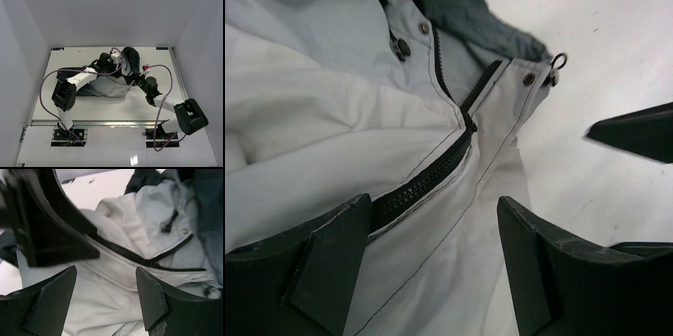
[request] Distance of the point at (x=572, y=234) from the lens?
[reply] ~9.1 centimetres
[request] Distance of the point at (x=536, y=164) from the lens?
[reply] ~30.2 centimetres
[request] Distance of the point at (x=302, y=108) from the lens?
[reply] ~16.5 centimetres
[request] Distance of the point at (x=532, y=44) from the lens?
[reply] ~25.6 centimetres
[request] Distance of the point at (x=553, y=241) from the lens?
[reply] ~8.3 centimetres
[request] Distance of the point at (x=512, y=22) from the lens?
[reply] ~29.8 centimetres
